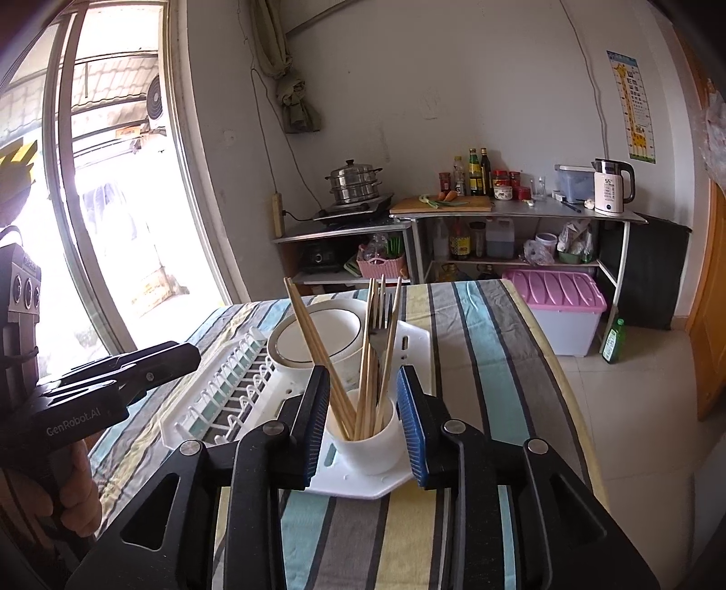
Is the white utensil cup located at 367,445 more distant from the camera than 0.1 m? Yep.
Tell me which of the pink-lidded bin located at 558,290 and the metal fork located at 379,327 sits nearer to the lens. The metal fork.
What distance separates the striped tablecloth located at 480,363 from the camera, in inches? 14 in.
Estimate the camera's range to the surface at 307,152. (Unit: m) 1.57 m.
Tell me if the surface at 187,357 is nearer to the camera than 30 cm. Yep.
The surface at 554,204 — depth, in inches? 40 in.
